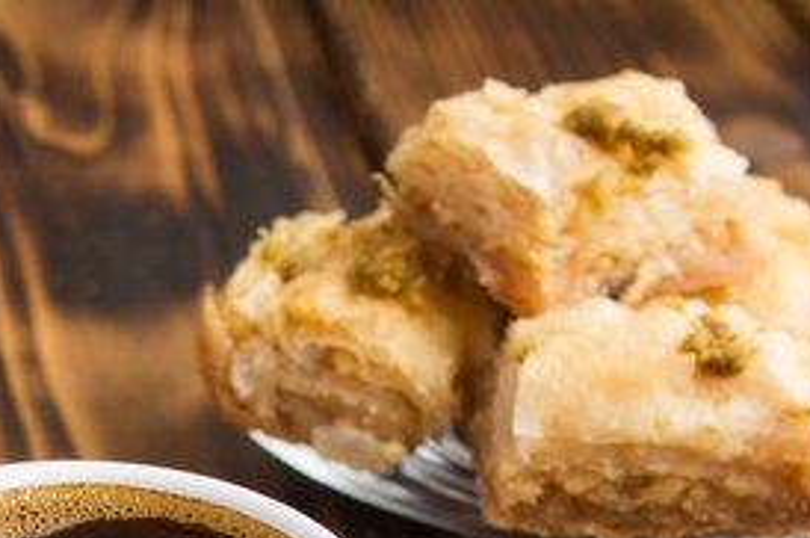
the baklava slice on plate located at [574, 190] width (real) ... 0.034 metres
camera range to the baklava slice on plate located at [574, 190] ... 0.539 metres
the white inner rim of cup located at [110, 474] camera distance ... 0.433 metres
